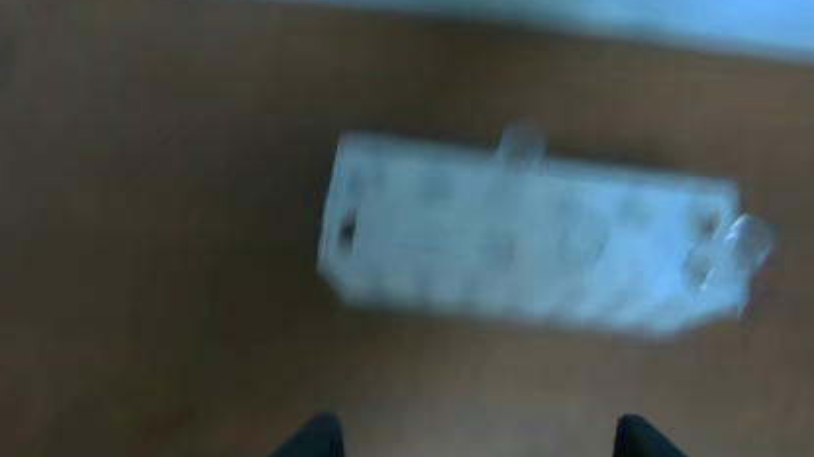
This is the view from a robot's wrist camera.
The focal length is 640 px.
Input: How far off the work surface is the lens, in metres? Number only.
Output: 0.35
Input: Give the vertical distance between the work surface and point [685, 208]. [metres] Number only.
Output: 0.09
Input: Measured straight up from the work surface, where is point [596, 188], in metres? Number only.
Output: 0.09
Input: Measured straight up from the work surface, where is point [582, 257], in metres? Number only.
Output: 0.09
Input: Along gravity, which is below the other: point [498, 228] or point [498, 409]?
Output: point [498, 409]
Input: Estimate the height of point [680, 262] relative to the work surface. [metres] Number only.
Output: 0.09
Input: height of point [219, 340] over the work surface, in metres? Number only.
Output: 0.00
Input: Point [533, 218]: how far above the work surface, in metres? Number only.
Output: 0.09
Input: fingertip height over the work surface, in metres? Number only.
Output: 0.25
